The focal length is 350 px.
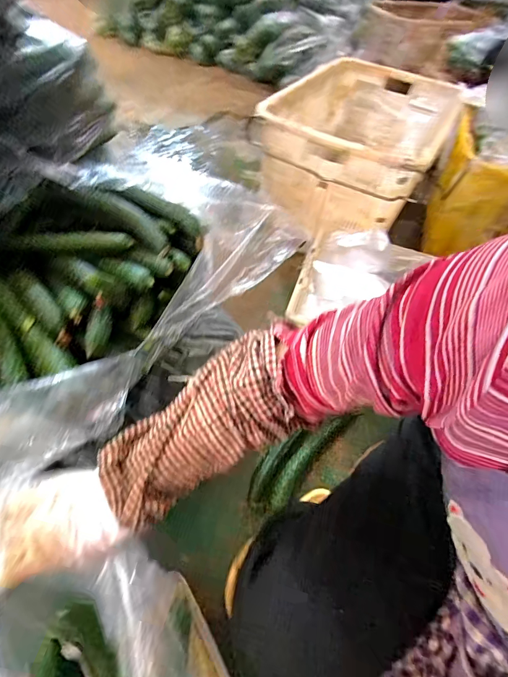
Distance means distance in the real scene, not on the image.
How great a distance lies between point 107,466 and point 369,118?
1.428m

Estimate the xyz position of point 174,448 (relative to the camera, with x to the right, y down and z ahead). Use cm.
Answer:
(-7.4, 10.0, 33.4)

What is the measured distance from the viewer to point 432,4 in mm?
1743

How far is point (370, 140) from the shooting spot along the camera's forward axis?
4.315 ft

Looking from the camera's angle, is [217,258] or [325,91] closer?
[217,258]

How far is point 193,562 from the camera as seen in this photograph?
0.617 m

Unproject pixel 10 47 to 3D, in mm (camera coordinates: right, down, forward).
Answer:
(-387, -461, 522)

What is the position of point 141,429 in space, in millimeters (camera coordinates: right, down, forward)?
(-116, 92, 370)

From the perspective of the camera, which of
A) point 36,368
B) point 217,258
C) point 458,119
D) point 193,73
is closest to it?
point 36,368

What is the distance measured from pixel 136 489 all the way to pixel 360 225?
0.949 meters

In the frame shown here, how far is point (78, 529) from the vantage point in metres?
0.336

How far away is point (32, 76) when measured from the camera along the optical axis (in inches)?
22.10

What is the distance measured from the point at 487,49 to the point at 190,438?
6.713ft

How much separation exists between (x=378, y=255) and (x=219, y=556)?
72.8cm

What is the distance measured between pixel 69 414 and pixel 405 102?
1426mm

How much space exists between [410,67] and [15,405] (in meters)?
2.237

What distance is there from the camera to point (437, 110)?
1194 millimetres

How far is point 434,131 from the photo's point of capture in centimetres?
111.0

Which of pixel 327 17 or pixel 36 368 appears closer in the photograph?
pixel 36 368

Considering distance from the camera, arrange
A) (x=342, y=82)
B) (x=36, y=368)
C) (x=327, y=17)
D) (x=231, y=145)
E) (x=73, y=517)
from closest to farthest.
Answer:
(x=73, y=517) < (x=36, y=368) < (x=342, y=82) < (x=231, y=145) < (x=327, y=17)

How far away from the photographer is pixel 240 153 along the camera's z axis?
1.479 metres

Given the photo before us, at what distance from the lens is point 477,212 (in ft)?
2.953

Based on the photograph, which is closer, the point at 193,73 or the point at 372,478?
the point at 372,478
